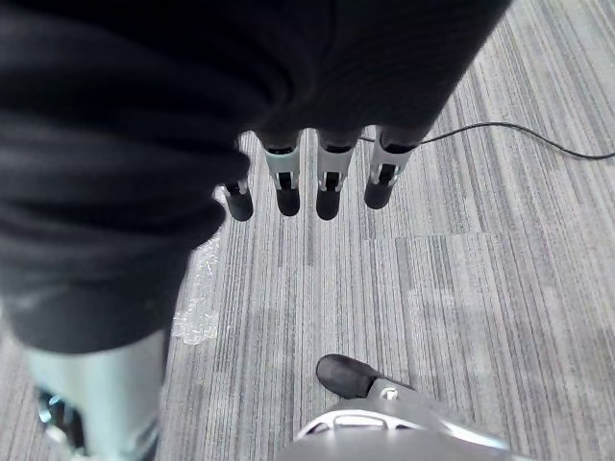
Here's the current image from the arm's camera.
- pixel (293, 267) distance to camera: 0.60 m
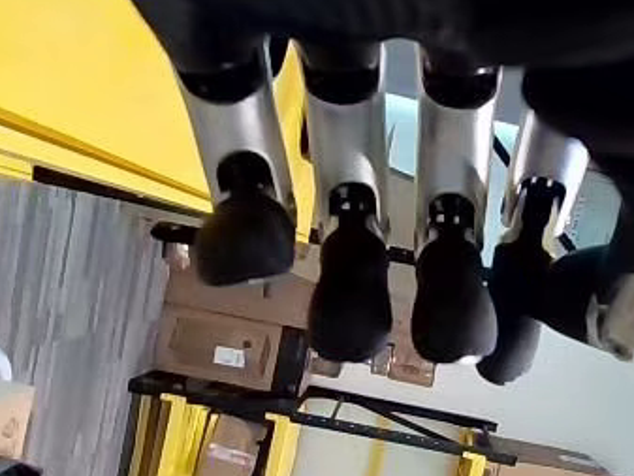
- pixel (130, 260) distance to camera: 1.79 m
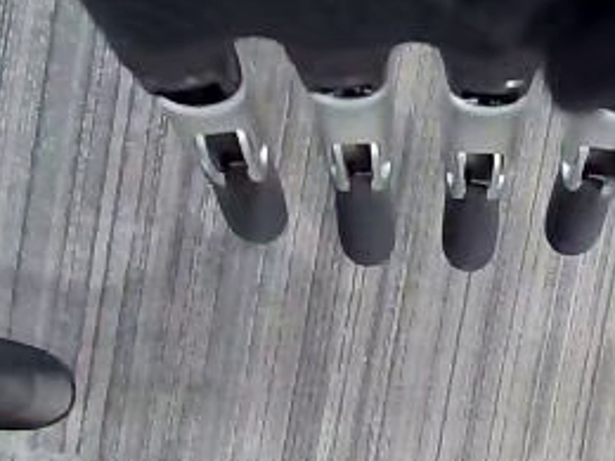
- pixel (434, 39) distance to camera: 0.12 m
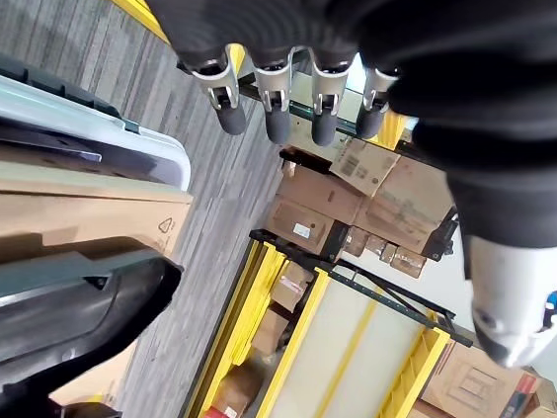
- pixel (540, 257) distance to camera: 0.08 m
